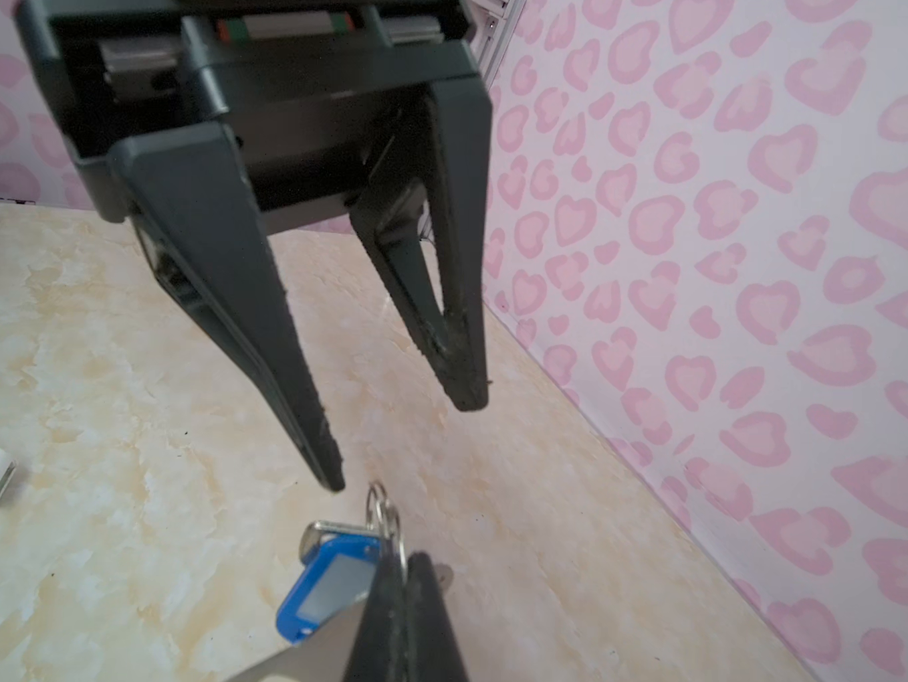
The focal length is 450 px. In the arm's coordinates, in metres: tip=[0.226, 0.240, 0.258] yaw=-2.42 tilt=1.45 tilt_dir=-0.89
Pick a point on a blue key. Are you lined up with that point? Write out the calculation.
Blue key: at (330, 587)
Going straight down, the gripper lands: below the picture
Gap right in the picture ≈ -0.008 m
Gap up in the picture ≈ 0.011 m
Picture right, in the arm's axes = (cos(yaw), sin(yaw)) = (cos(-2.42), sin(-2.42)) = (-0.751, -0.661)
Picture up, in the arm's axes = (-sin(yaw), cos(yaw)) = (0.661, -0.751)
Move = gap right × picture right + gap up × picture up = -0.008 × (-0.751, -0.661) + 0.011 × (0.661, -0.751) = (0.013, -0.003) m
Target = tip + move = (0.226, 0.240) + (0.013, -0.003) = (0.239, 0.237) m
Length of the move = √(0.013² + (-0.003)²) = 0.013 m
Lined up (within 0.02 m)? 0.013 < 0.02, so yes
